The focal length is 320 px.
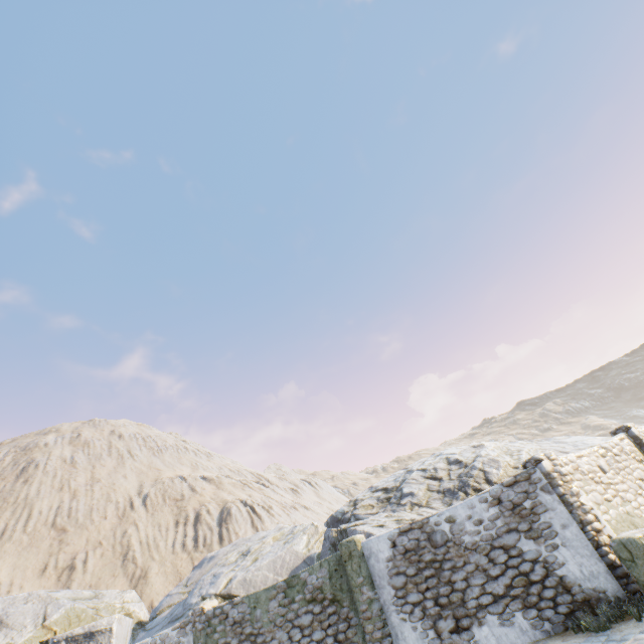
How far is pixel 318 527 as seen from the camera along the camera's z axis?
621 inches

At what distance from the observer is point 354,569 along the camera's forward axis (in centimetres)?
943

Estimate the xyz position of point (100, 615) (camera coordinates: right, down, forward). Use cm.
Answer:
(-1097, 1450, 1591)

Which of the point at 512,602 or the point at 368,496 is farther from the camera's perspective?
the point at 368,496

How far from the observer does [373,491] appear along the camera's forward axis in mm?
20719

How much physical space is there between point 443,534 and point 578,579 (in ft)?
9.65

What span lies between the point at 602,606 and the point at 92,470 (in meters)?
68.2

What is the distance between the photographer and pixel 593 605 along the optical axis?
711 centimetres

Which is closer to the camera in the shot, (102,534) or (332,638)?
(332,638)

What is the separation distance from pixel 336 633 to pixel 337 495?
244 feet

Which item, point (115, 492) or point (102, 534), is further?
point (115, 492)

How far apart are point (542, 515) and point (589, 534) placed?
90 centimetres

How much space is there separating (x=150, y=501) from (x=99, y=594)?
33.7 meters

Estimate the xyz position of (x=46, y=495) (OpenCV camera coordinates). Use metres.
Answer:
(-39.00, 24.59, 45.62)

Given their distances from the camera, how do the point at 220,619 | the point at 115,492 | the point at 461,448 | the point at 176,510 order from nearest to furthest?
the point at 220,619
the point at 461,448
the point at 176,510
the point at 115,492

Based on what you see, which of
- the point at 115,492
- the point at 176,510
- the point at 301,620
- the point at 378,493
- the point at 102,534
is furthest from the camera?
the point at 115,492

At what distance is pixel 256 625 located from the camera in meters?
10.2

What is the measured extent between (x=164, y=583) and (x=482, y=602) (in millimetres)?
34879

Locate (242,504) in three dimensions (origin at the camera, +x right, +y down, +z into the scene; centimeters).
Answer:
(-1063, 2426, 4278)

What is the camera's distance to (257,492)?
5191 centimetres

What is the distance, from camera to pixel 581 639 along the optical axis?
21.4 ft

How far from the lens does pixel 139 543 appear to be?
1458 inches

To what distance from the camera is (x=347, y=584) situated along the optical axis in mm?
9484
